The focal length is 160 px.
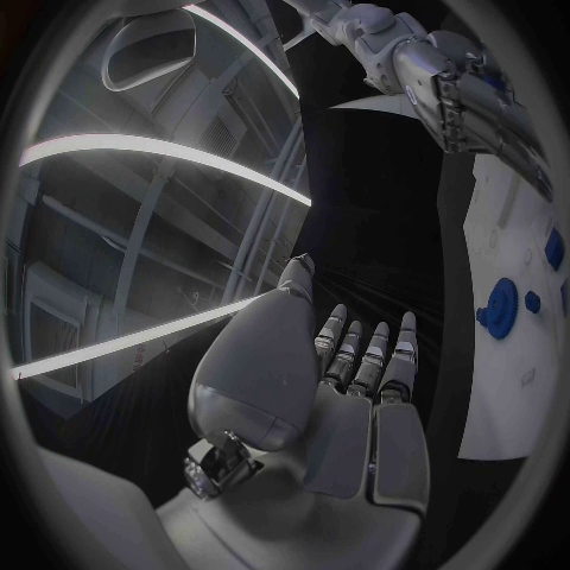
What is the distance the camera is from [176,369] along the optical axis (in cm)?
67.7

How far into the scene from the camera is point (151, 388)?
528mm

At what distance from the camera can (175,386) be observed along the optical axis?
1.939 ft
